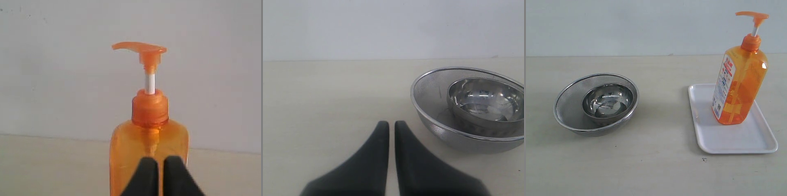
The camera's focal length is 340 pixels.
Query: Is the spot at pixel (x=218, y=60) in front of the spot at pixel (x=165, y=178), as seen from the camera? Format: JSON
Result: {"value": false}
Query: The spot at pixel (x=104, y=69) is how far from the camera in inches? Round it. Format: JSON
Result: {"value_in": 27}
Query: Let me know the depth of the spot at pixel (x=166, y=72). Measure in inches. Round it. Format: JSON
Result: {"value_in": 26}
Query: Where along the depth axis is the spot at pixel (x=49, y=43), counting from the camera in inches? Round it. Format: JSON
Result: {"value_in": 28}
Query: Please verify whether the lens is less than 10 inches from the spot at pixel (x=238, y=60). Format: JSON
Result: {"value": false}
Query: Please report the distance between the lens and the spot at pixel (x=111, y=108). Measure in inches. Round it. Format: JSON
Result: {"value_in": 28}
